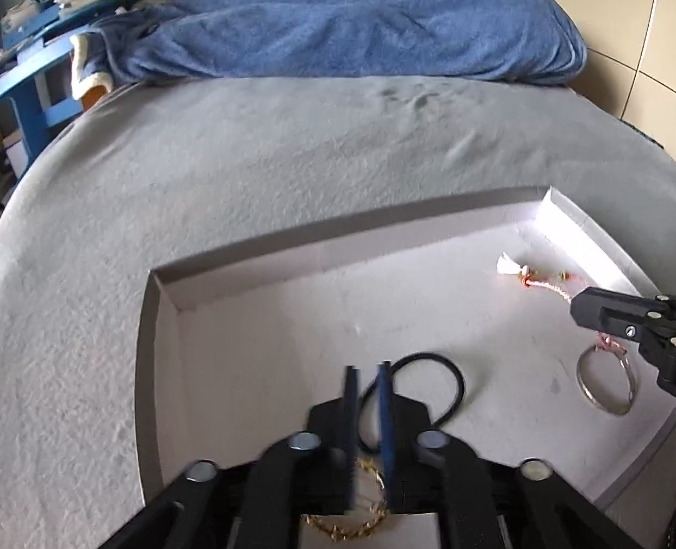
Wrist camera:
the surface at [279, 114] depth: 42.2 cm
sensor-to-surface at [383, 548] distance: 10.1 cm
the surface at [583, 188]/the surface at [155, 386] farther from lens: the surface at [583, 188]
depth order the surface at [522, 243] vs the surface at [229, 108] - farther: the surface at [229, 108]
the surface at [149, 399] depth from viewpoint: 12.2 cm
